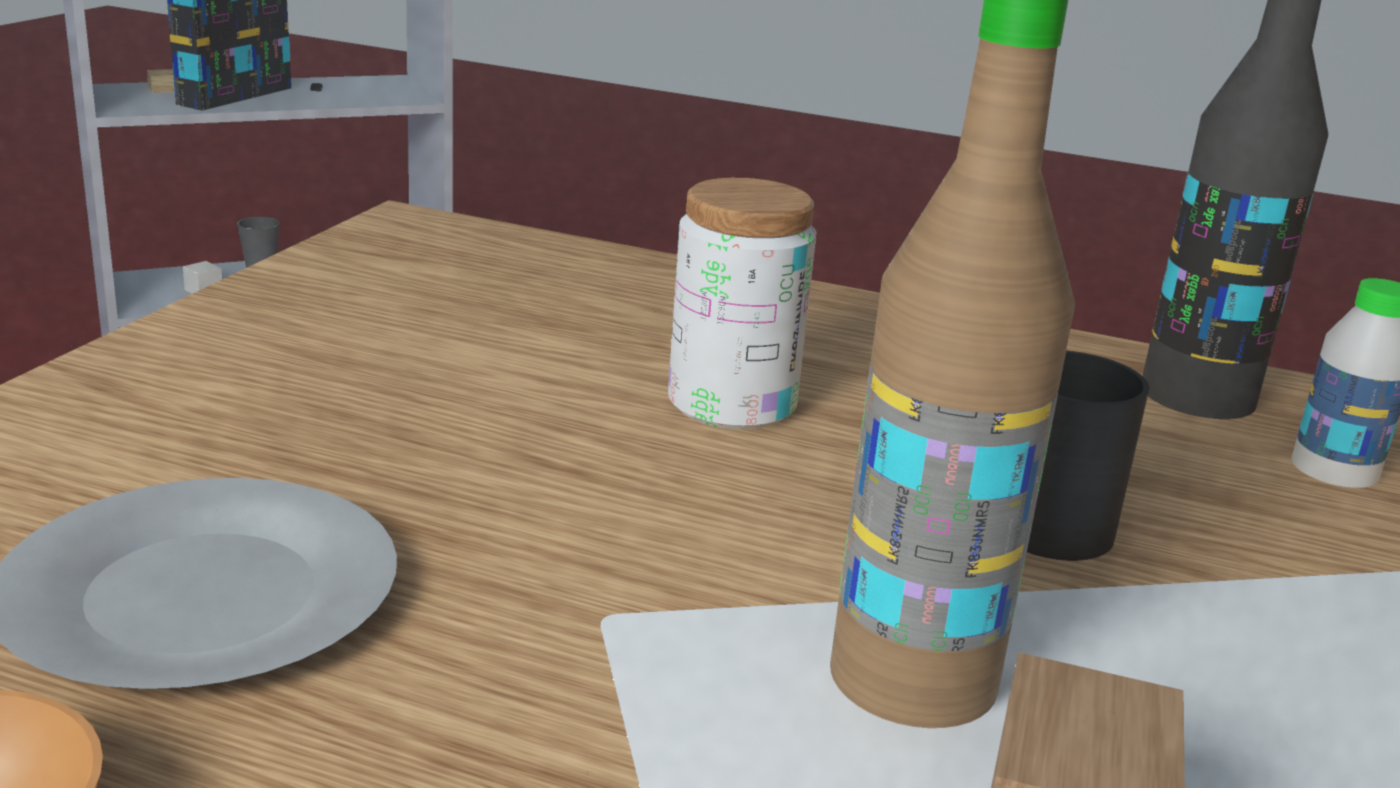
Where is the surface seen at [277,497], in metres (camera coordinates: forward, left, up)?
(0.711, 0.215, -0.053)

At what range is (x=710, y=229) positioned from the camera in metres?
0.802

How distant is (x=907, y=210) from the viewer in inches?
163.17

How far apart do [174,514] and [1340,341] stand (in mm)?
654

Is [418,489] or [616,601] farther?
[418,489]

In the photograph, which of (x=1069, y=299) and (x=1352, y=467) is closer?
(x=1069, y=299)

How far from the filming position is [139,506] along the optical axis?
693 millimetres

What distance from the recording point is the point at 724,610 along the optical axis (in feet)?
2.194

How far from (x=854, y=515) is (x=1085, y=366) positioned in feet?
0.756

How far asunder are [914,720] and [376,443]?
14.17 inches

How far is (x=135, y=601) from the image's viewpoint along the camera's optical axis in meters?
0.634

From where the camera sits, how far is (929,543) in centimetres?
56.2

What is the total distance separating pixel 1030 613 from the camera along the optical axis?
686 mm

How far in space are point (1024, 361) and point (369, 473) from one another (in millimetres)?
389

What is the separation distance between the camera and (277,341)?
0.919 meters

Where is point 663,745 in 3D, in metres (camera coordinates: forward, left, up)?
(0.575, 0.015, -0.145)

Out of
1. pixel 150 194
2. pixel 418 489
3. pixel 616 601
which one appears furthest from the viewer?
pixel 150 194
